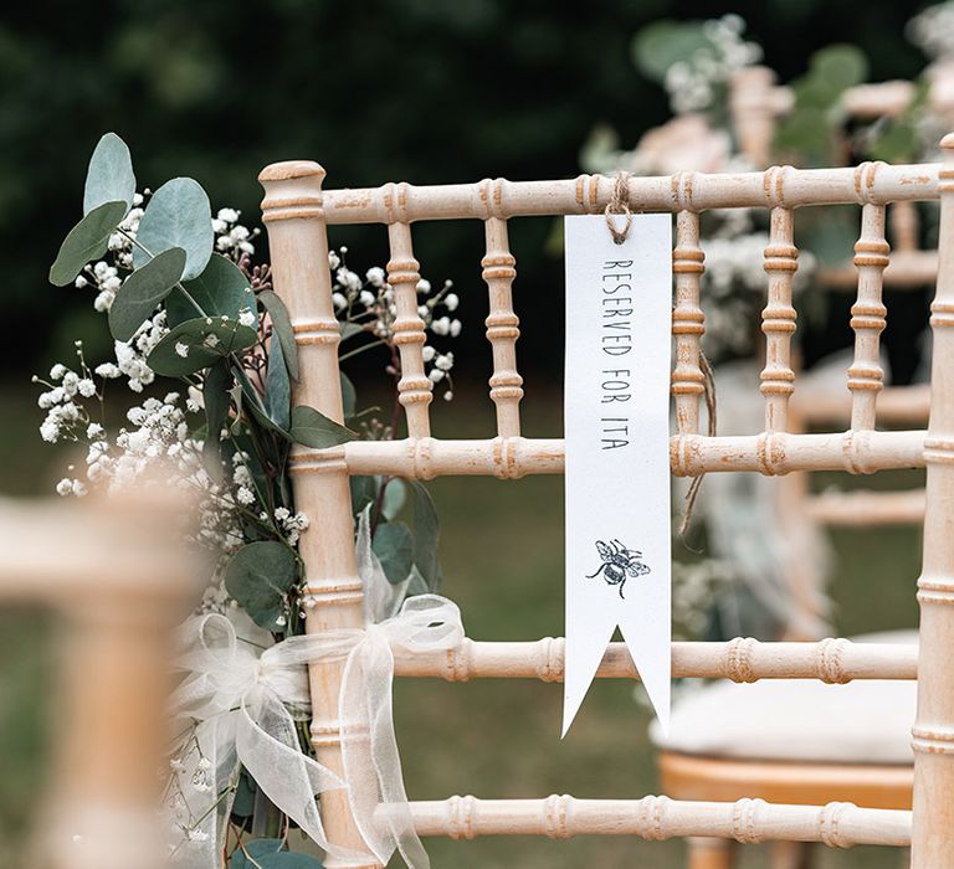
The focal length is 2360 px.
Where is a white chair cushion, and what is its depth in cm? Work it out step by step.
Pixel: (799, 718)
Edges: (650, 730), (913, 710)
Size in pixels = sqrt((913 - 650)^2 + (730 - 710)^2) = 264 px
Actual size: about 20.5 cm
Distance = focal length * actual size / size in pixels = 2360 * 20.5 / 264 = 183.3 cm
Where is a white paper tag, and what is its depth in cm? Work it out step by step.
Pixel: (619, 450)
Edges: (634, 215), (663, 729)
Size in pixels = sqrt((663 - 634)^2 + (729 - 215)^2) = 515 px
Actual size: about 27.6 cm
Distance = focal length * actual size / size in pixels = 2360 * 27.6 / 515 = 126.5 cm
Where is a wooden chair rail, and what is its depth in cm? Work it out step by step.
Pixel: (598, 193)
Edges: (265, 212), (935, 183)
Size in pixels = sqrt((935 - 265)^2 + (212 - 183)^2) = 671 px
Actual size: about 35.7 cm
Distance = focal length * actual size / size in pixels = 2360 * 35.7 / 671 = 125.6 cm
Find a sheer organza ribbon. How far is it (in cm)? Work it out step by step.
Pixel: (278, 700)
Edges: (189, 862), (425, 596)
Size in pixels = sqrt((425 - 189)^2 + (862 - 596)^2) = 356 px
Actual size: about 19.6 cm
Distance = focal length * actual size / size in pixels = 2360 * 19.6 / 356 = 129.9 cm
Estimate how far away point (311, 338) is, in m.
1.285
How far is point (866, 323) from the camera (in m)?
1.253
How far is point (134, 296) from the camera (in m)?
1.245
